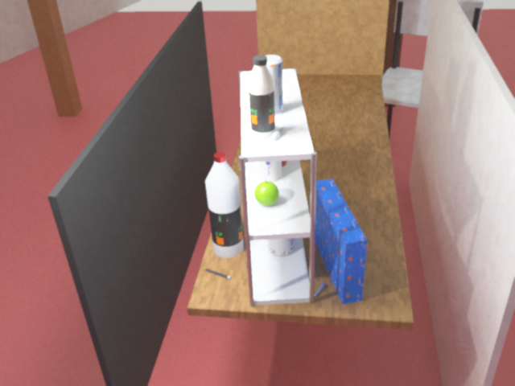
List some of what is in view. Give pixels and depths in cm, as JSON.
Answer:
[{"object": "bottle", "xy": [261, 100], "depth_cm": 118.7}]

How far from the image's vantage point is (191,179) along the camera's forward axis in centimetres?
248.7

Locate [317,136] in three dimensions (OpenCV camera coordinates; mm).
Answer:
(231, -218, 2150)

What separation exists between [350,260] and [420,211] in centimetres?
130.8

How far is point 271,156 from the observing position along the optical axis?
1.18 m

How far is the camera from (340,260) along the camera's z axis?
4.487 ft

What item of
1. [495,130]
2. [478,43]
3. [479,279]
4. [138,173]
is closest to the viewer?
[495,130]

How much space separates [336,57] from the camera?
8.527 ft

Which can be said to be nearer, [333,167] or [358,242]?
[358,242]

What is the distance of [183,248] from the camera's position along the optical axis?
7.849 ft

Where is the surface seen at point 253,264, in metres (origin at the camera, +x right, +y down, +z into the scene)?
(-0.010, 0.195, 1.532)

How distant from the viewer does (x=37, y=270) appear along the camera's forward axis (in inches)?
98.75

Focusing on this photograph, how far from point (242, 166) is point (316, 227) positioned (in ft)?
1.52

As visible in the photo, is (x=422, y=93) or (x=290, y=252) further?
(x=422, y=93)

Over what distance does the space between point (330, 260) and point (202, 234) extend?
4.212 feet

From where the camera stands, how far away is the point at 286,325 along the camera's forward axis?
2.18 m

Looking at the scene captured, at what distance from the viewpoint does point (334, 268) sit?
1442 mm

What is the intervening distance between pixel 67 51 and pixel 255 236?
284.5cm
